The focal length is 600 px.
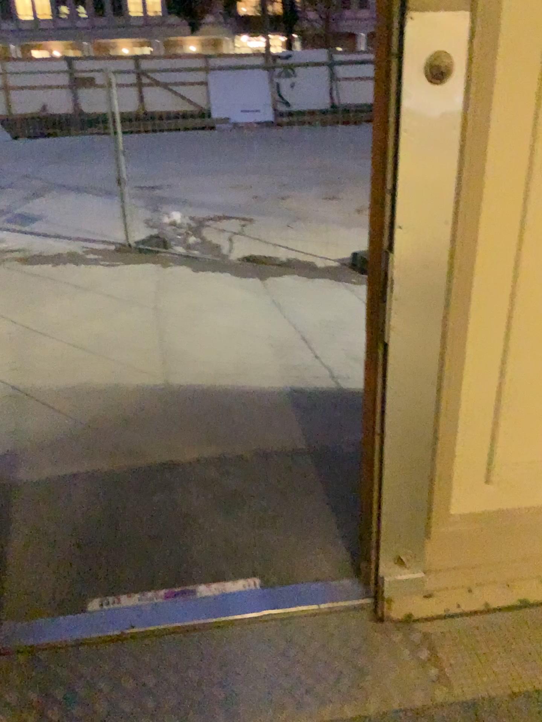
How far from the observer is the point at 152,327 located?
14.3ft

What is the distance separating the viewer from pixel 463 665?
1.67 meters

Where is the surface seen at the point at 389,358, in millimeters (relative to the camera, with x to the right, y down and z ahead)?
(290, 12, 1450)

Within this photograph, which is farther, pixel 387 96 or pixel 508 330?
pixel 508 330

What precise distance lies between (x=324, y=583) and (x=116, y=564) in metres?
0.70

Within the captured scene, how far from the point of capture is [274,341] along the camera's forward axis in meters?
3.92

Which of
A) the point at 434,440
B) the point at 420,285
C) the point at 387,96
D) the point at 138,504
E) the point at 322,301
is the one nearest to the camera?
the point at 387,96

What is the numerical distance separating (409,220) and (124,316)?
3.61 metres

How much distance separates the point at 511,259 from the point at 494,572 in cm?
97

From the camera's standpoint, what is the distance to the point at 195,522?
2205 mm

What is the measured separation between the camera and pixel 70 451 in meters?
2.72

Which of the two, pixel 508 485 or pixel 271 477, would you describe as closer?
pixel 508 485

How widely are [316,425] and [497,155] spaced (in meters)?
1.71

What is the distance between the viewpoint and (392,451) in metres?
1.58

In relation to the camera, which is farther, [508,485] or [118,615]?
[118,615]

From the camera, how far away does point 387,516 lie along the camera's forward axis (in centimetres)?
167

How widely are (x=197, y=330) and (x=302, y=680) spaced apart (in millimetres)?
2861

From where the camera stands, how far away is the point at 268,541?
2086 mm

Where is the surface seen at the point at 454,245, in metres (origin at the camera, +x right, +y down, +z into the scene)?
(0.42, -0.25, 1.38)

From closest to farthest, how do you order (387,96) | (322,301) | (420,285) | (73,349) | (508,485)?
(387,96)
(420,285)
(508,485)
(73,349)
(322,301)

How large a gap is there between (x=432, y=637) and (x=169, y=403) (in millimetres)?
1803

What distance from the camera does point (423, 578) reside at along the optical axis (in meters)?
1.77

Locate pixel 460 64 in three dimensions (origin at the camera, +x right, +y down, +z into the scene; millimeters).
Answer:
(388, -587, 1218)
